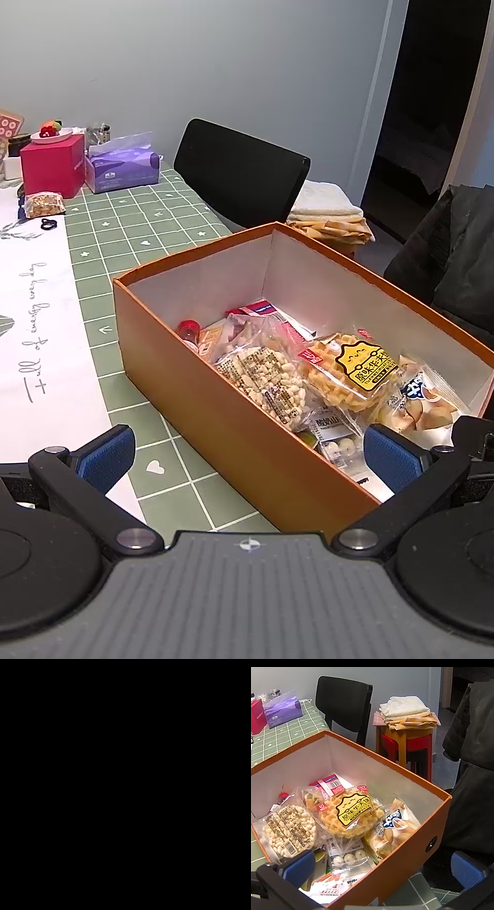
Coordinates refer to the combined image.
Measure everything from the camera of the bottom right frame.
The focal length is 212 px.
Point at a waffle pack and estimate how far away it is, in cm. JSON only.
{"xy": [353, 815], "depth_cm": 28.3}
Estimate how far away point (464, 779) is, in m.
0.578
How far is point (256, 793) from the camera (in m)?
0.355
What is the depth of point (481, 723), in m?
0.518
